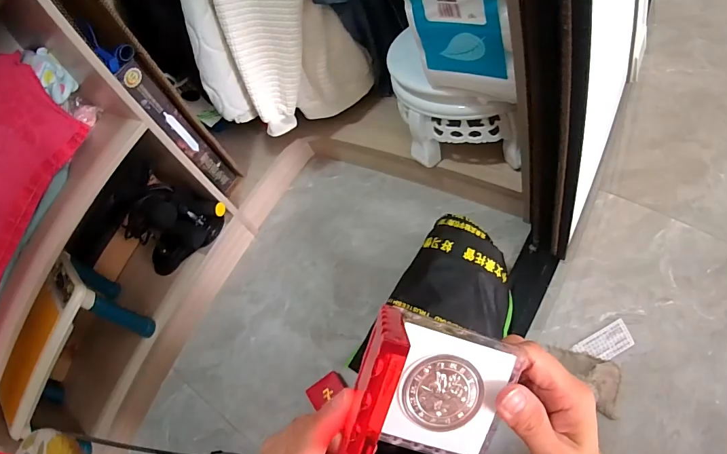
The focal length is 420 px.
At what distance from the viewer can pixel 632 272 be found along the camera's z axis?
0.67 metres

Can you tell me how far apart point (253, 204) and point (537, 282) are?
66.4 centimetres

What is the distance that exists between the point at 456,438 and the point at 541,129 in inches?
16.50

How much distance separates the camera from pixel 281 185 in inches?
41.59

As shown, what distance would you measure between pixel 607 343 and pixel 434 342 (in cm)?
57.2

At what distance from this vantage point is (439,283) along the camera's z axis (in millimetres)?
656

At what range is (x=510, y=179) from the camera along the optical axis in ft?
2.39

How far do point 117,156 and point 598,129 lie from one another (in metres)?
0.99

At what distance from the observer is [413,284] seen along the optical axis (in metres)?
0.68

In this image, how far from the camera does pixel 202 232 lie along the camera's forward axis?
36.43 inches

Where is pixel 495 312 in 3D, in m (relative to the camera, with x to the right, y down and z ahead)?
(0.213, 0.135, 0.641)

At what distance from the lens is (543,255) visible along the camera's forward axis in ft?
2.42

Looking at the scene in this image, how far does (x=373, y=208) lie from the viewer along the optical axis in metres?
0.95

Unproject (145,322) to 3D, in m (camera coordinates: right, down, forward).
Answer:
(-0.498, 0.199, 0.838)

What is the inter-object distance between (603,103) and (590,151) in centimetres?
16.4

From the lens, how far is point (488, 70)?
55.0 cm

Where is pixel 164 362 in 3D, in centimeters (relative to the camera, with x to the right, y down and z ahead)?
(-48.2, 30.6, 87.7)
